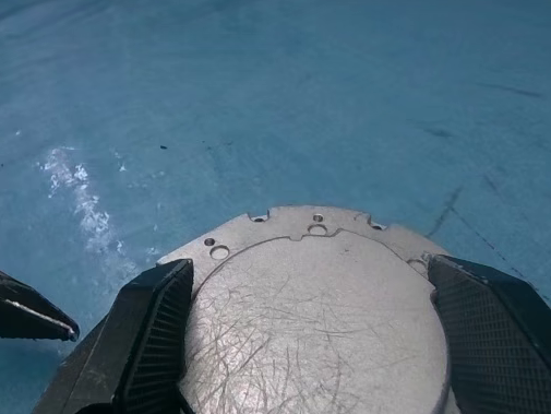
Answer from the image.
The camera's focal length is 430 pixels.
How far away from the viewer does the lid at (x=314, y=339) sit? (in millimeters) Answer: Approx. 90 mm
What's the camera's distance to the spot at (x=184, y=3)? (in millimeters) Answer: Approx. 437 mm
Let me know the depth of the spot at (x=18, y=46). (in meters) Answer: Approx. 0.386 m
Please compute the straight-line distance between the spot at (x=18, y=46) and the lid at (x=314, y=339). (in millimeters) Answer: Approx. 421 mm
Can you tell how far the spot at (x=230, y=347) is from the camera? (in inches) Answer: Approx. 3.5 in
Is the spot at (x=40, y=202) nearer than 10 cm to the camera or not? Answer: No
